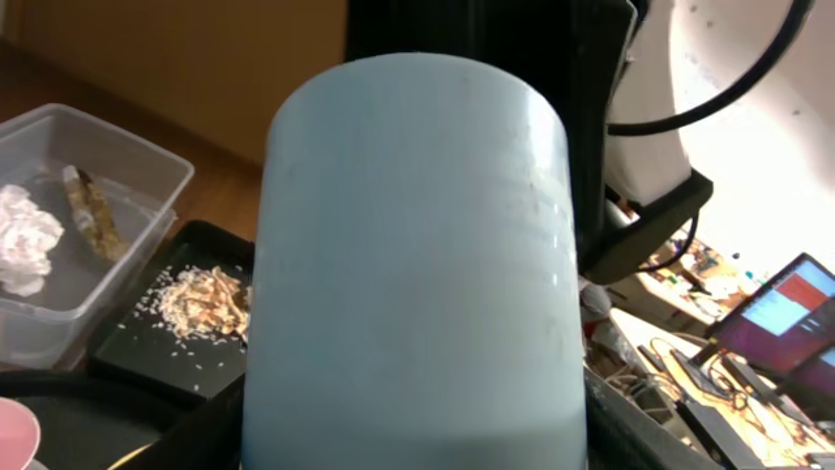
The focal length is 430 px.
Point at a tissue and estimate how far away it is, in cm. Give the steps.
Position in the image: (24, 242)
Edge pixels: (32, 203), (32, 294)
Size in pixels = 294 - 203 = 91 px
True size ≈ 9.8 cm
Depth = focal length * true size / size in pixels = 430 * 9.8 / 91 = 46.3 cm
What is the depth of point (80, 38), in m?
0.770
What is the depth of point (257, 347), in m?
0.071
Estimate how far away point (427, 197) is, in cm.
6.5
